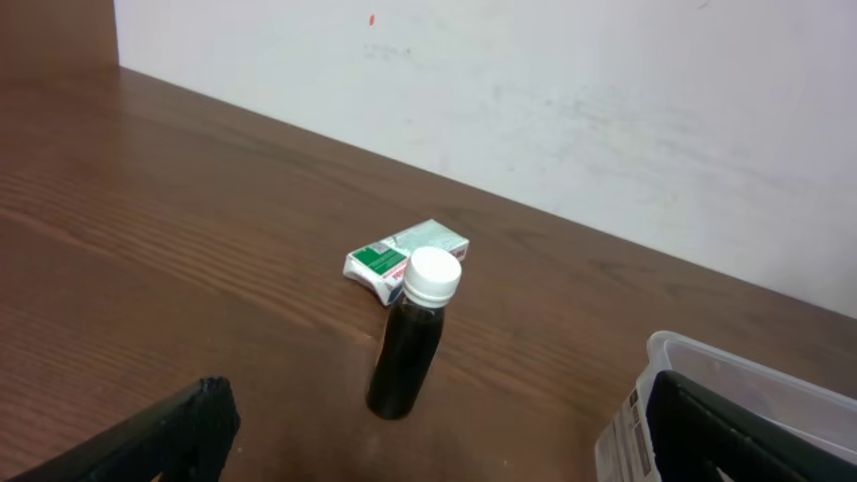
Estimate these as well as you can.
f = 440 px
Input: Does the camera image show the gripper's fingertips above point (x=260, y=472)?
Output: yes
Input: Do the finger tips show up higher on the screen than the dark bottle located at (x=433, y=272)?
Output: no
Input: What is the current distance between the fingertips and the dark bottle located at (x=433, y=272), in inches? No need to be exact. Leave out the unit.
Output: 5
